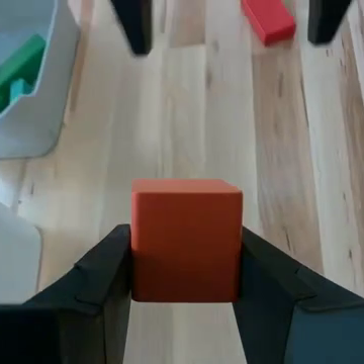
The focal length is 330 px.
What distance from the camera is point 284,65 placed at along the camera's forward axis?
316 mm

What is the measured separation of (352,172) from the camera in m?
0.27

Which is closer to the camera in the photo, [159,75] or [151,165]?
[151,165]

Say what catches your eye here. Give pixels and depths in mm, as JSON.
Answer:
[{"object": "orange-red cube", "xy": [185, 252], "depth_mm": 92}]

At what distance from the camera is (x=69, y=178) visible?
1.007ft

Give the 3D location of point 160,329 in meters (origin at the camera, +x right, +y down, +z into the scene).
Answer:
(-0.017, 0.112, 0.247)

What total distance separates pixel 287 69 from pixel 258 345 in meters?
0.29

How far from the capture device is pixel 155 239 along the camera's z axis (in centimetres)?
9.1

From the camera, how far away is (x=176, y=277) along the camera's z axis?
0.305 ft

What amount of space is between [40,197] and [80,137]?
72 mm

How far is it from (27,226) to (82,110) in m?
0.13

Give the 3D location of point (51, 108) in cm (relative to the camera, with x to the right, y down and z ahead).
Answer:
(-12.6, -7.0, 30.4)

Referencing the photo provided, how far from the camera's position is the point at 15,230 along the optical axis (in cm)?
24.1

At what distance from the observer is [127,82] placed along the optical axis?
0.34 m

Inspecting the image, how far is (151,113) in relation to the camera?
1.048ft

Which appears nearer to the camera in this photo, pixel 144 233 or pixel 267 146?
pixel 144 233

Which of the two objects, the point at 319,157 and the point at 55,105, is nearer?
the point at 319,157

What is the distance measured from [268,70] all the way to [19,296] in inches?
11.59
